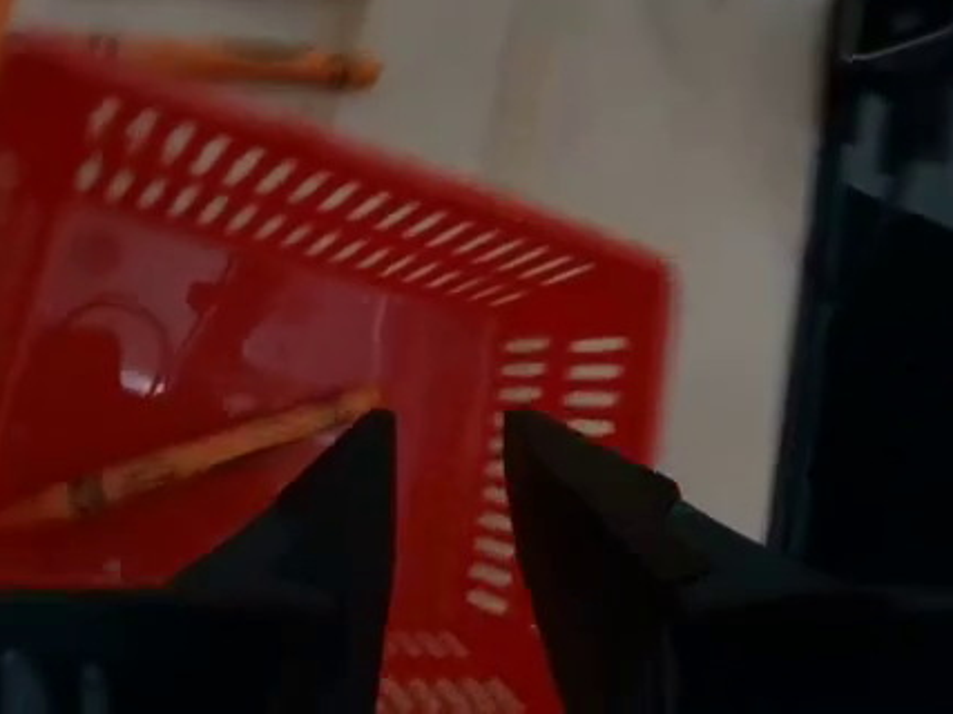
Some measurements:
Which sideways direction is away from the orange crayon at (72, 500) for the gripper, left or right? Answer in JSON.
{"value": "right"}
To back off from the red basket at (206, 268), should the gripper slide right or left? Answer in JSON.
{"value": "right"}
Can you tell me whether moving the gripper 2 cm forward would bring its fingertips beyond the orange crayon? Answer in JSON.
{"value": false}
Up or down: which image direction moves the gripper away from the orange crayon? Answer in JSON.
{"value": "up"}
